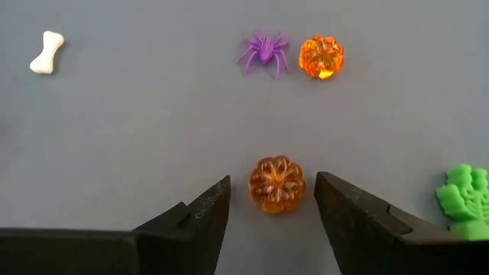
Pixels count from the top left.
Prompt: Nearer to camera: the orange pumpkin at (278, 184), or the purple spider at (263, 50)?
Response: The orange pumpkin.

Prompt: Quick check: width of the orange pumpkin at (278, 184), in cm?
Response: ~2.4 cm.

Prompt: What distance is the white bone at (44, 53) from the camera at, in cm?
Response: ~12.8 cm.

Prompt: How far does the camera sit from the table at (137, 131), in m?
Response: ~0.117 m.

